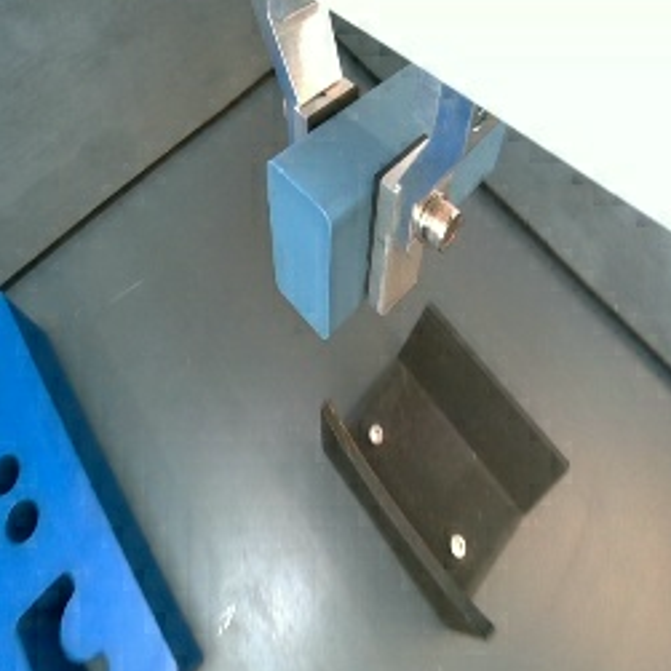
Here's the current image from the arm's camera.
Need depth of pixel (316,503) from the camera. I need it in m. Answer in JSON. Answer: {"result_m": 0.290}
Estimate how far from the lens pixel (493,327) is. I need it in m. Answer in JSON. Answer: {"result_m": 0.336}
What is the depth value of pixel (132,231) (m)? Answer in JSON. Answer: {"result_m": 0.361}
Tell me how far it is between pixel (44,143) and pixel (132,231). I need it in m. Answer in JSON. Answer: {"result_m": 0.082}
Answer this for the image: pixel (44,143) closer to the camera than pixel (544,544)? Answer in JSON. Answer: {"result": false}
Find the depth of pixel (450,367). I need it in m. Answer in JSON. Answer: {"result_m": 0.296}
What's the range from the camera to pixel (413,100) (m)? Answer in JSON. Answer: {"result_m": 0.138}
